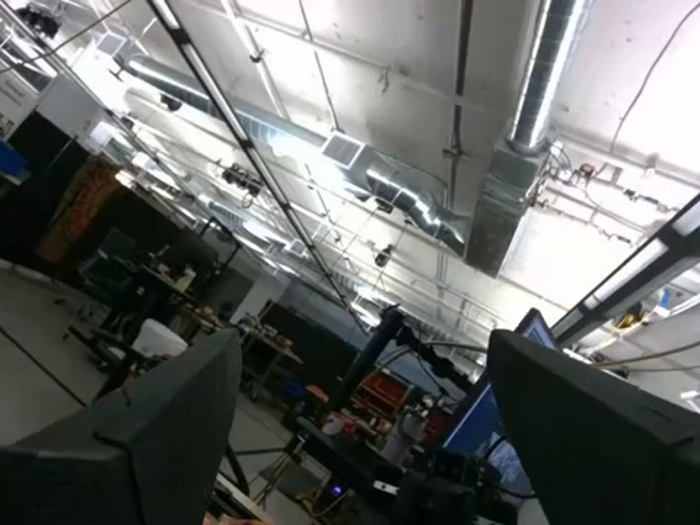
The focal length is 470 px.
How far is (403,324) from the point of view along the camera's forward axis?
54.49 inches

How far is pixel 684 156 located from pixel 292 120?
2.976 meters

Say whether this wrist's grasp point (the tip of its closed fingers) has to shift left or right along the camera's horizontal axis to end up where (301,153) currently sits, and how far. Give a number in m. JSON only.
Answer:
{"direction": "left", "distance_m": 0.441}

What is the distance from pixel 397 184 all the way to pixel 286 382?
2571 mm

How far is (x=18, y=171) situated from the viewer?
4.227m

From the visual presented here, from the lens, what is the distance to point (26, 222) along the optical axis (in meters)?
4.944

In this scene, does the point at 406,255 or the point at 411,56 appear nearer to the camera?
the point at 411,56

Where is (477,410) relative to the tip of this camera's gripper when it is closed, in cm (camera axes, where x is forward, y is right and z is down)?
(87.8, 25.8, 28.6)

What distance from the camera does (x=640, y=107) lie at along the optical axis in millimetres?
2369

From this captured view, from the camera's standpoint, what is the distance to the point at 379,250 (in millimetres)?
5401

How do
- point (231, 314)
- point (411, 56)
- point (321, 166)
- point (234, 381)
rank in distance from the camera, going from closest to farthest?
point (234, 381), point (411, 56), point (321, 166), point (231, 314)

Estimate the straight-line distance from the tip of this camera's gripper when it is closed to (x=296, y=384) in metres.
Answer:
5.215

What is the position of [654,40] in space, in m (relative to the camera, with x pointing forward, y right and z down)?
(2.057, 1.278, -0.937)

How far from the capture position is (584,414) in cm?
7.5

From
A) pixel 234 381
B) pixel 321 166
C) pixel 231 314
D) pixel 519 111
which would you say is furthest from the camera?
pixel 231 314

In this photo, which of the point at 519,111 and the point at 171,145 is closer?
the point at 519,111

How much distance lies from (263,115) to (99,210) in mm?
2644

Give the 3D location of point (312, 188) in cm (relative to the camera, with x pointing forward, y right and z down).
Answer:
(523.6, -41.9, -81.4)

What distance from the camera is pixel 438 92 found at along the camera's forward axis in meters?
3.002

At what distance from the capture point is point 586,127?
2.657m

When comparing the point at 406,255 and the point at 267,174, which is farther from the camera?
the point at 406,255

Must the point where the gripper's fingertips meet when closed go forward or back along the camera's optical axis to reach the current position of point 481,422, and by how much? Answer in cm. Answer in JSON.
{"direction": "forward", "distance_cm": 88.4}

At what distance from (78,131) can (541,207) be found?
15.761 feet

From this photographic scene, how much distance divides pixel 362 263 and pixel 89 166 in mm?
3347

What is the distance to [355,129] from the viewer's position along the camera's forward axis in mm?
3903

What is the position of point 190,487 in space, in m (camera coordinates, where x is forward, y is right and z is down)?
(0.075, -0.026, 0.037)

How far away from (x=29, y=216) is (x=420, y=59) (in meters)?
4.516
